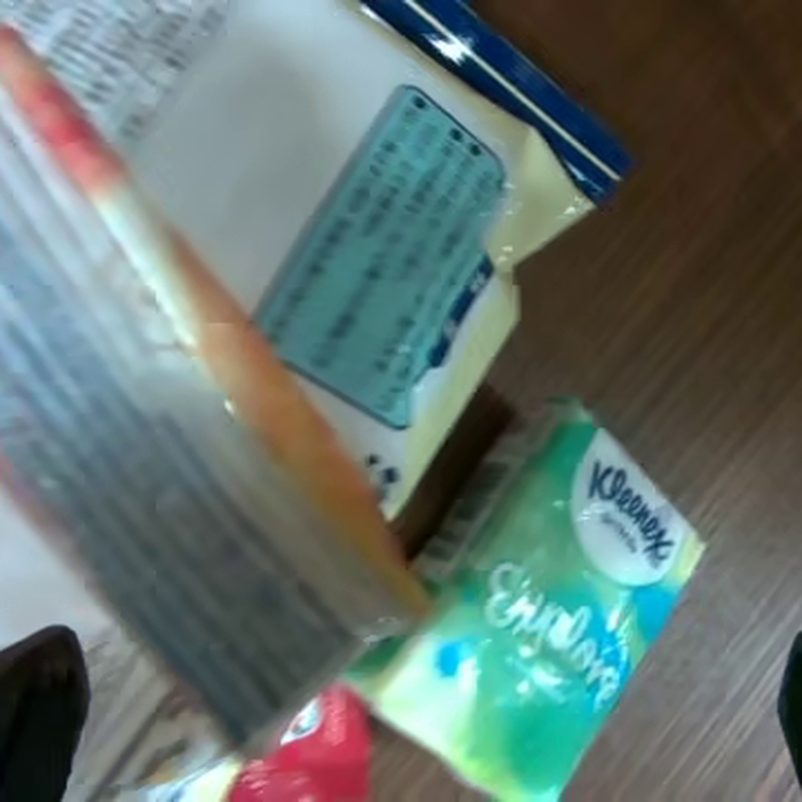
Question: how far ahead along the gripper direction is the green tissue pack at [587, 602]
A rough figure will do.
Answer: About 0.05 metres, forward only.

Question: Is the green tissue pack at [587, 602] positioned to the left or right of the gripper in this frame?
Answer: Pretty sure it's right.

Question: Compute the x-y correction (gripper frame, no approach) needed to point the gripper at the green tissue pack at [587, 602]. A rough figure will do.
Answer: Go 0.03 metres to the right and 0.03 metres down.

